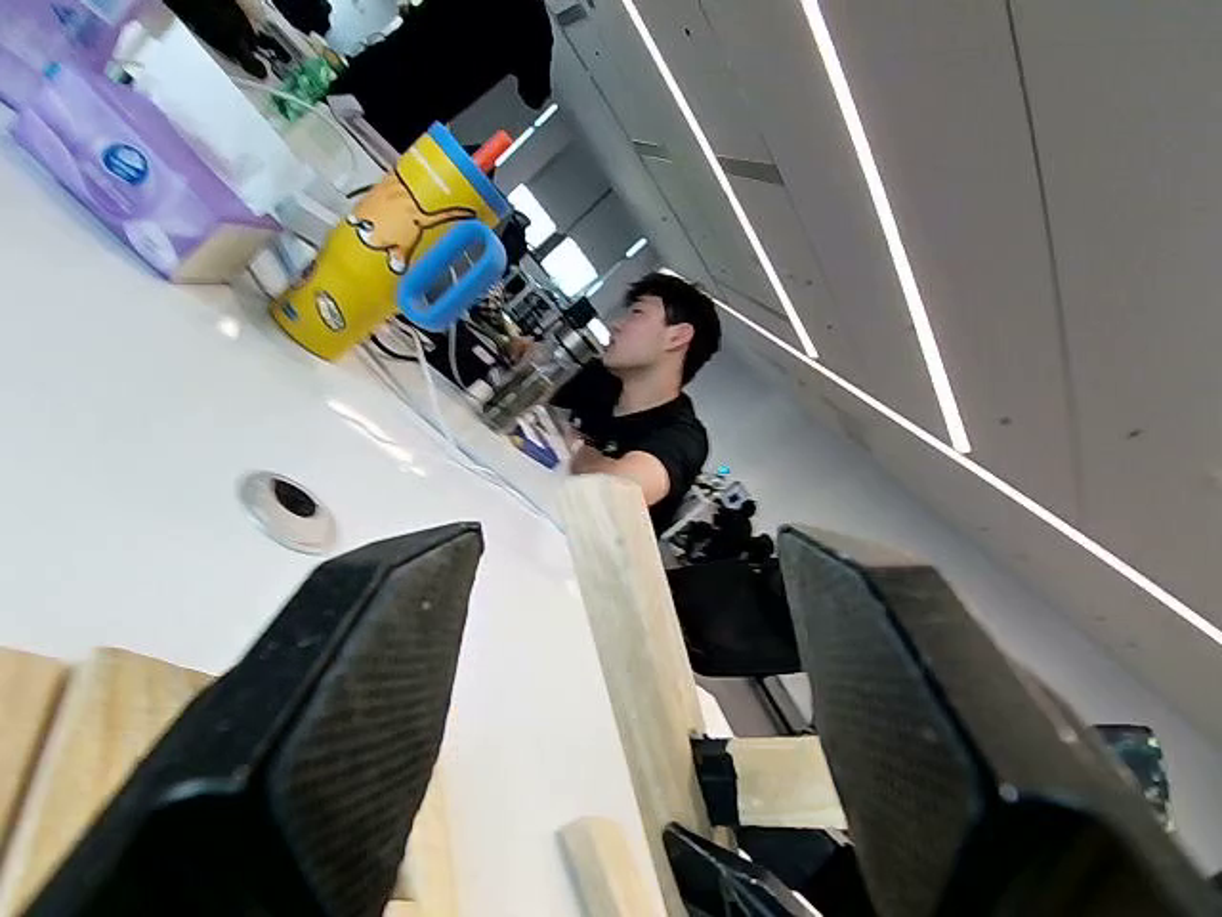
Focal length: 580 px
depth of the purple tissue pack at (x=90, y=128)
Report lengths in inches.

Roughly 13.4 in.

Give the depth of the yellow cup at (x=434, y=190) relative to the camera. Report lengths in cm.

Roughly 44.9 cm.

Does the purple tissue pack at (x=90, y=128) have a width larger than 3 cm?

Yes.

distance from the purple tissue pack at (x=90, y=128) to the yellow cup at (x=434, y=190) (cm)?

Roughly 20.5 cm.

